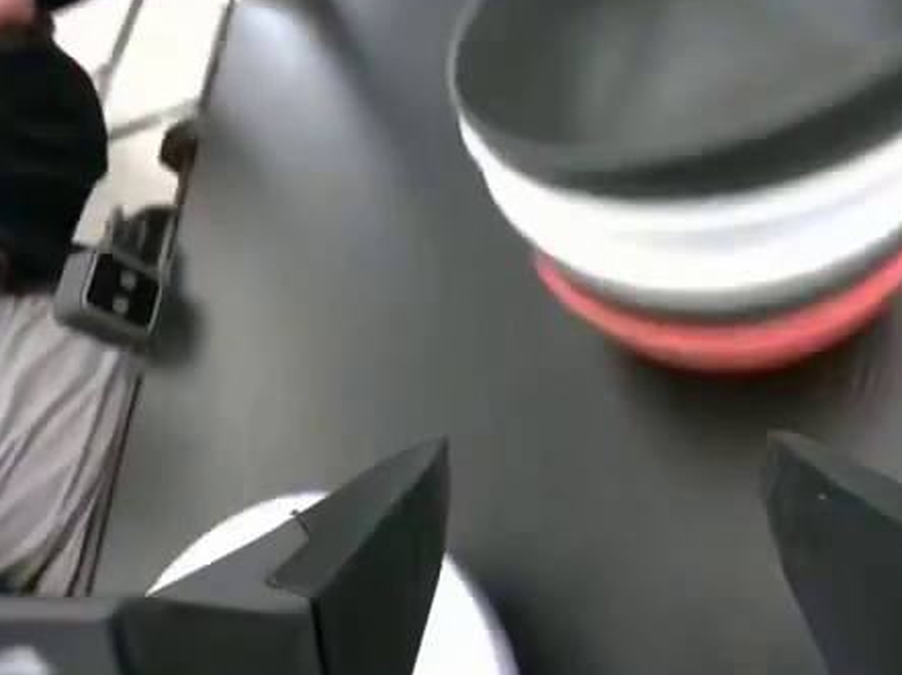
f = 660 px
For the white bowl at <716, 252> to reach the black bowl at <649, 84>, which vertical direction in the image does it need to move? Up
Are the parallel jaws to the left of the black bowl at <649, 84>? Yes
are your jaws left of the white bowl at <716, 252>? Yes
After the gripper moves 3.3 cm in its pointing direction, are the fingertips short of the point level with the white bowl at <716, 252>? Yes
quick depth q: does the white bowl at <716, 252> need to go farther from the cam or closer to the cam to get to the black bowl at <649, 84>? Farther
